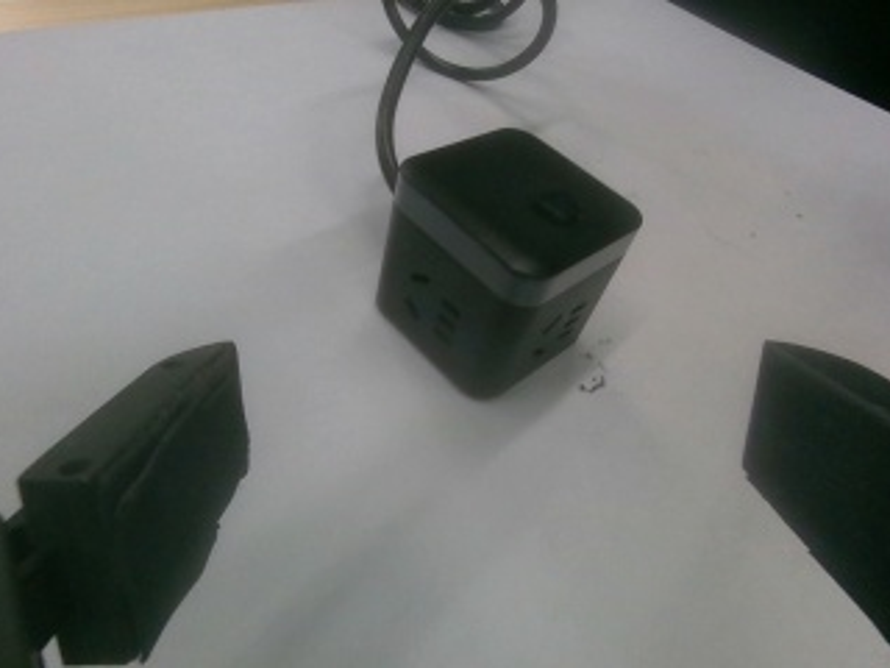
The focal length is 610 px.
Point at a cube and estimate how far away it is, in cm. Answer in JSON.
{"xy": [507, 257], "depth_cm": 16.0}
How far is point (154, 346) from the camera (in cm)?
18.5
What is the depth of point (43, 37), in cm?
28.7
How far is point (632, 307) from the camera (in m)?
0.246
